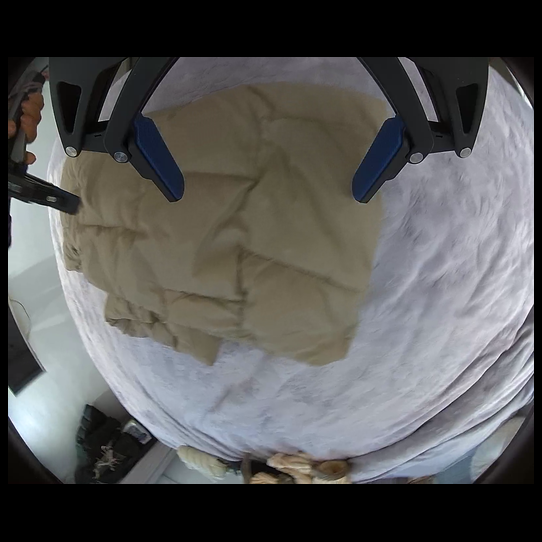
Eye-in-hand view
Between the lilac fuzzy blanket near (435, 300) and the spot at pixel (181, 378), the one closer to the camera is the lilac fuzzy blanket near (435, 300).
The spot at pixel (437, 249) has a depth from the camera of 17.4 cm.
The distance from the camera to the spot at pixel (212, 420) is 42.0 cm.
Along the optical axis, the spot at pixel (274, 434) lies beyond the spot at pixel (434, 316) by 17.6 cm.
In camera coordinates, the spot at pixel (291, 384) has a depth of 29.6 cm.
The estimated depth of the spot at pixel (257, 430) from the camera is 38.5 cm.
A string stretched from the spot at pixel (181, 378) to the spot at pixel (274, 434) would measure 27.5 cm.
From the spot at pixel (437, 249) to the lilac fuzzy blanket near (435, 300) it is 7.1 cm.
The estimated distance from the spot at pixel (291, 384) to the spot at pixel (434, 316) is 24.9 cm.
